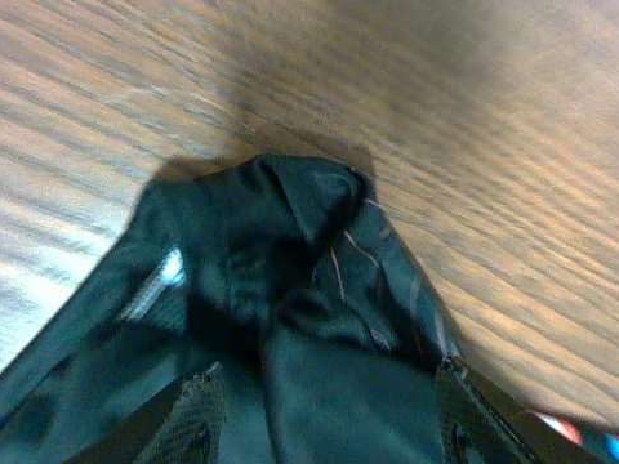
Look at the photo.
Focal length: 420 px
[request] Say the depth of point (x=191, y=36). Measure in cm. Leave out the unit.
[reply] 14.4
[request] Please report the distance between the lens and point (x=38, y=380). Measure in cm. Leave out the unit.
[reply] 15.3
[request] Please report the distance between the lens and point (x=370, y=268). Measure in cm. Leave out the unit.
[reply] 16.4
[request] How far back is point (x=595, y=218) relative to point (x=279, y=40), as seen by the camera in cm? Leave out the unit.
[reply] 3.2
